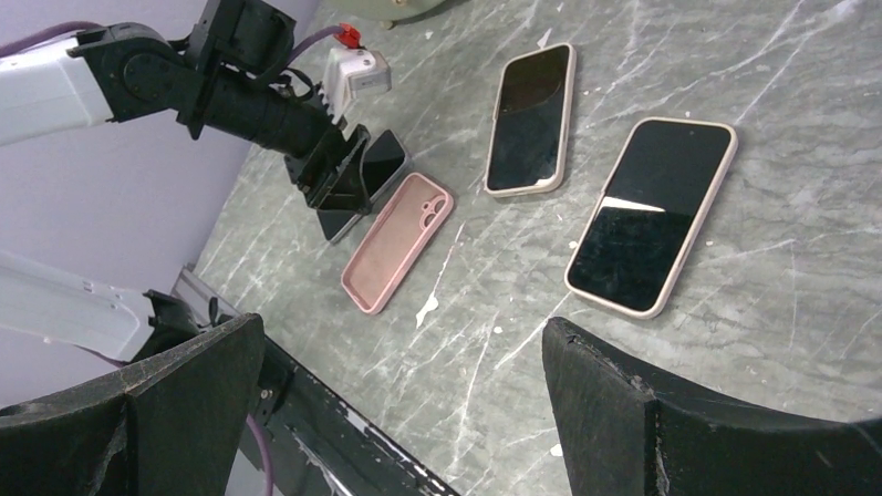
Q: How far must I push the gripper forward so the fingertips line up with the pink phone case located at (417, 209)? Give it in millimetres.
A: Approx. 297 millimetres.
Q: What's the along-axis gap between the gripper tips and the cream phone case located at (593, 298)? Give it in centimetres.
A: That'd be 12.9 centimetres.
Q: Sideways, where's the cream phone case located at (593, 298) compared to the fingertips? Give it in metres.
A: That's 0.133 metres right.
